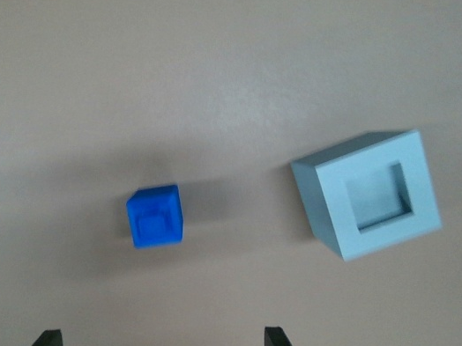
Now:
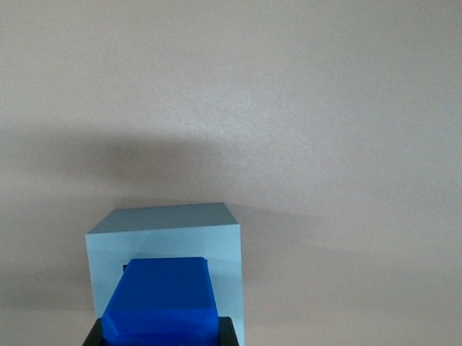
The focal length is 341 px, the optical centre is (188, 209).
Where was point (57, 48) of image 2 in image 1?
[225, 61]
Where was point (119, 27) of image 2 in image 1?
[265, 31]
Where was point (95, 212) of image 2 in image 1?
[278, 171]
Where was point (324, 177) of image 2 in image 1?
[443, 93]
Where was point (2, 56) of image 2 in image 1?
[187, 79]
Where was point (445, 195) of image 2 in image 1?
out of view
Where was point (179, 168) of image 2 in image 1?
[332, 120]
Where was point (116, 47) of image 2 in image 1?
[267, 47]
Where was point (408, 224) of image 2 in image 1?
out of view
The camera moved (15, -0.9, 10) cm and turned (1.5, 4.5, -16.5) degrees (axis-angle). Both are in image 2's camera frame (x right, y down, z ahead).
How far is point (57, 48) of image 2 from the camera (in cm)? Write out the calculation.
In image 1: (225, 61)
Lens distortion: small
Corrected for the turn = (225, 61) rotated by (-1.5, -4.5, 16.5) degrees = (237, 85)
Parallax in x = 237 − 57 = 180 px
Pixels from centre = 237 − 188 = 49 px
Depth = (focal length × move right − pixels from centre × move ahead) / parallax = (341 × 15 − 49 × 10) / 180 = (5115 − 490) / 180 = 4625 / 180 = 25.7 cm
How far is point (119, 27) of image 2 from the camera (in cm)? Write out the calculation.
In image 1: (265, 31)
Lens distortion: small
Corrected for the turn = (265, 31) rotated by (-1.5, -4.5, 16.5) degrees = (281, 70)
Parallax in x = 281 − 119 = 162 px
Pixels from centre = 281 − 188 = 93 px
Depth = (focal length × move right − pixels from centre × move ahead) / parallax = (341 × 15 − 93 × 10) / 162 = (5115 − 930) / 162 = 4185 / 162 = 25.8 cm
